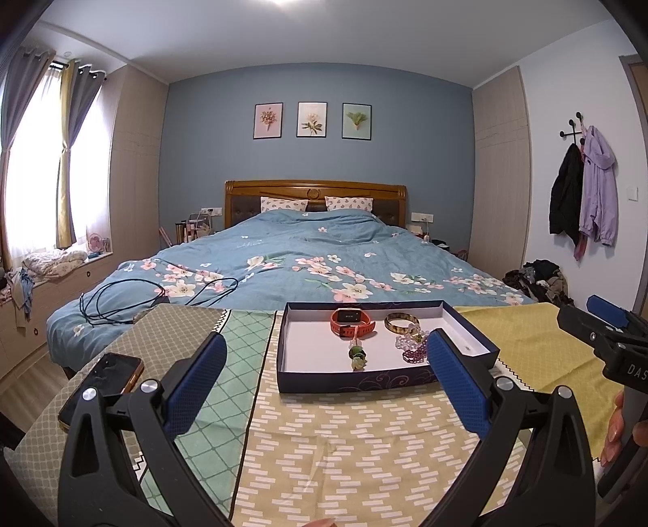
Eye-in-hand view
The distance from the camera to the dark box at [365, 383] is 25.7 centimeters.
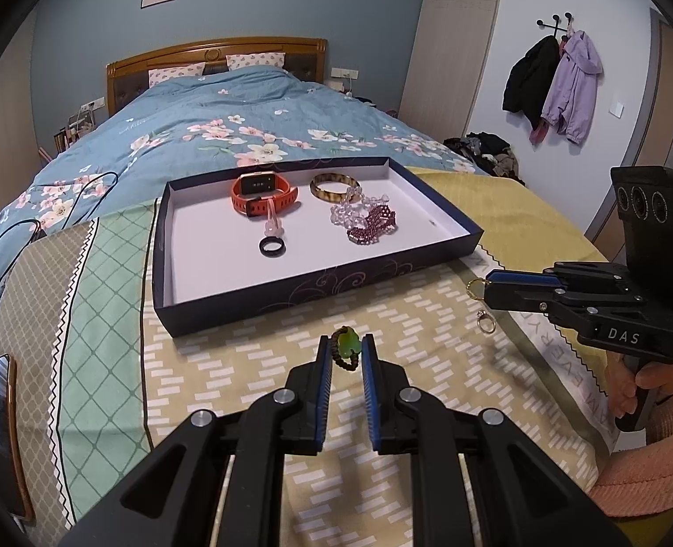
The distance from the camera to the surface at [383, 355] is 17.6 centimeters.
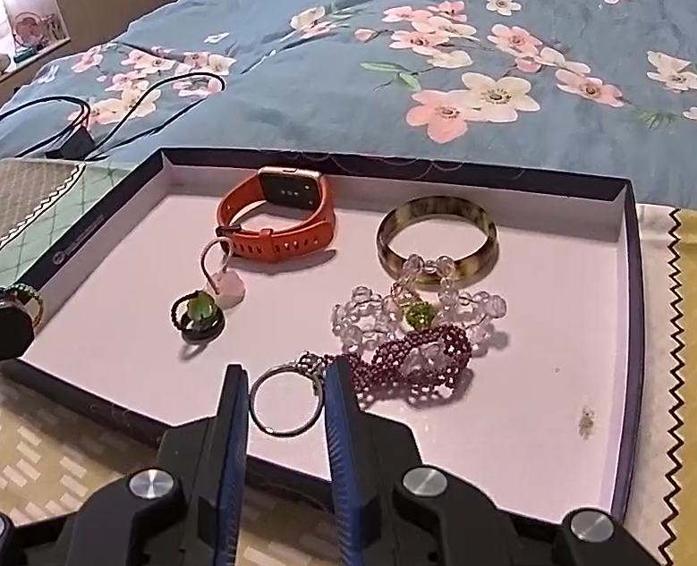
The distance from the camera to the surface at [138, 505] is 7.2 centimeters.
